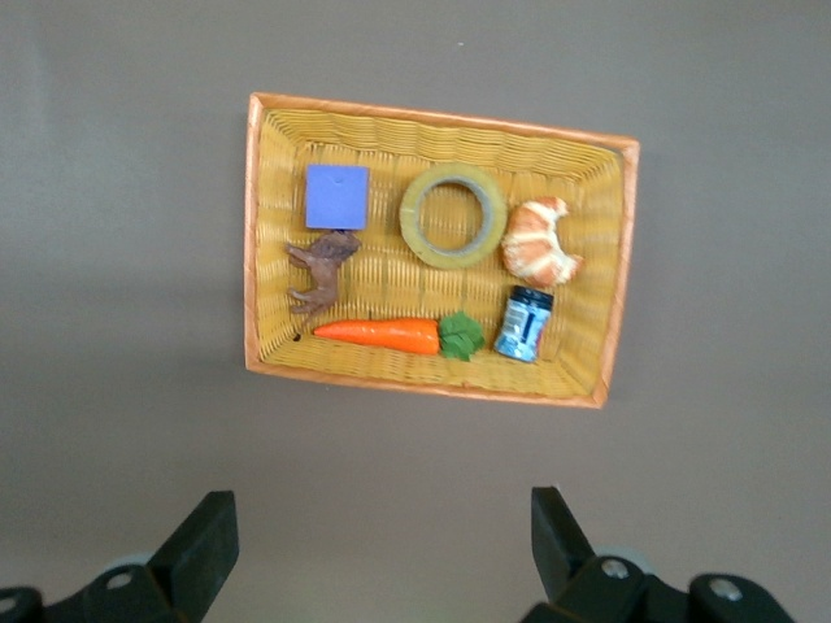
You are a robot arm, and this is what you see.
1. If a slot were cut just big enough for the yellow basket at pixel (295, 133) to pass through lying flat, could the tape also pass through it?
Yes.
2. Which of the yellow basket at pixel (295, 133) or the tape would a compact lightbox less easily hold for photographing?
The yellow basket.
